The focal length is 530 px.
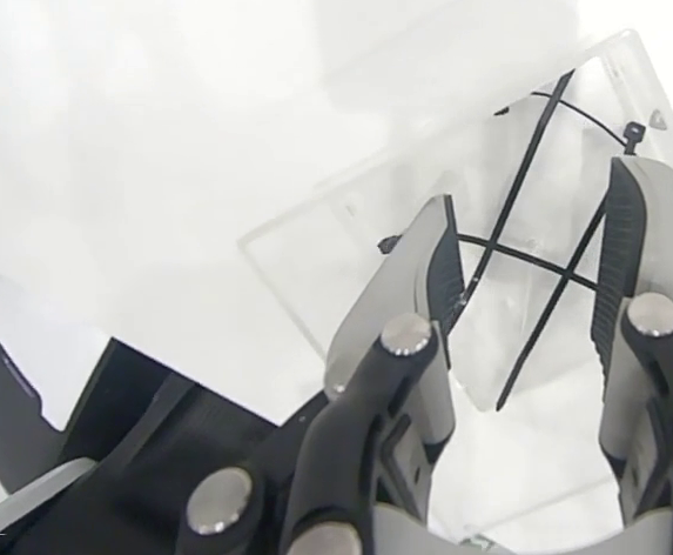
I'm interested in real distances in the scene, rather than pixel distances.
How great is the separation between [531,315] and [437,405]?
0.259 ft

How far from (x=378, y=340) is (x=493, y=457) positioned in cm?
11.4

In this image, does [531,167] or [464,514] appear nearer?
[531,167]

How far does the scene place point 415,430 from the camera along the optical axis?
0.086m

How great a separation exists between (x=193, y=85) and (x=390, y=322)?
0.336 feet

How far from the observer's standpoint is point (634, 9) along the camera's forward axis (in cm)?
10.8

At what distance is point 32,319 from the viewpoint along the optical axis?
0.705 m

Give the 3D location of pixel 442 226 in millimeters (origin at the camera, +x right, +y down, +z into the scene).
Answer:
(23, -11, 116)

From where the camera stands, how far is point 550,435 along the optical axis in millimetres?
173

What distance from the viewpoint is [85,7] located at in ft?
0.538

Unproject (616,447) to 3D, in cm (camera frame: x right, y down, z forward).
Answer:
(4.6, 2.9, 8.3)

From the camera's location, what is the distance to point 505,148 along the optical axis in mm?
136

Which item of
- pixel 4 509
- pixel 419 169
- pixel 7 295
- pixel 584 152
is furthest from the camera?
pixel 7 295

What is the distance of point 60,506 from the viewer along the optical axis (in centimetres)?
61.5

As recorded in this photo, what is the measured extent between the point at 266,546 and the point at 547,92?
0.112 metres

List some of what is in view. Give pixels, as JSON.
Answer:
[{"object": "shallow clear plastic tray", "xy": [291, 253]}]

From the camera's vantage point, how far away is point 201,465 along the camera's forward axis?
64.1cm

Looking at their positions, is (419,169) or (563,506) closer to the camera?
(419,169)
